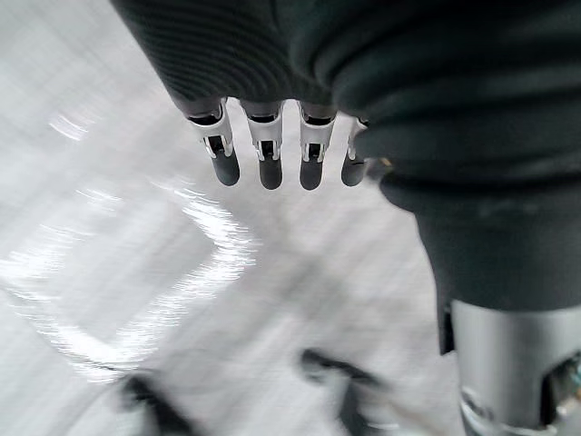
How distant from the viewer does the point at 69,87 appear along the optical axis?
611mm

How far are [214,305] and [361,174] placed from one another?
1.582 feet

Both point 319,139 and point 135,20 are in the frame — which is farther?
point 319,139

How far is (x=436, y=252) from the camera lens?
67 millimetres

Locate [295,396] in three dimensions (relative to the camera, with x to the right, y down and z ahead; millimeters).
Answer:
(-7, 326, 532)

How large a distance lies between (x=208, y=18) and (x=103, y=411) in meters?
0.68

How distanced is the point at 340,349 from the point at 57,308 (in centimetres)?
55.7

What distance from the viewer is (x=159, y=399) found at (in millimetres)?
518

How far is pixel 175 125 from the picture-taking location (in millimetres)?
611

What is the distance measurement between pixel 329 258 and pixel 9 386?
2.137 feet

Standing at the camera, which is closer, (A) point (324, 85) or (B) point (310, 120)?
(A) point (324, 85)

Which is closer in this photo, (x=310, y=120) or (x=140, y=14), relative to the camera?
(x=140, y=14)

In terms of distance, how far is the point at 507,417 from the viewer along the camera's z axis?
6.9 centimetres

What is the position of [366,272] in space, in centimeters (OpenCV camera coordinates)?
(14.3, 9.5, 58.2)

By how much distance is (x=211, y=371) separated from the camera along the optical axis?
20.94 inches

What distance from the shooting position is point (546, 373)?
0.06 meters

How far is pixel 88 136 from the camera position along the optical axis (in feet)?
1.95

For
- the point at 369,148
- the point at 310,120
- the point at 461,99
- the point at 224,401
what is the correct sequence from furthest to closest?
the point at 224,401 → the point at 310,120 → the point at 369,148 → the point at 461,99

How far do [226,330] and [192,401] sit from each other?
0.14 m

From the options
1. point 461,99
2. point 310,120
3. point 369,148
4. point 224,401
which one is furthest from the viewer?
point 224,401

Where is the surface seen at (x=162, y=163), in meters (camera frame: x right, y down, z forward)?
(-0.293, -0.138, 0.594)

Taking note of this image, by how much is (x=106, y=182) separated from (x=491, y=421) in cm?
69.6

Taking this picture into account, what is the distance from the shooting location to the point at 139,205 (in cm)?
57.5
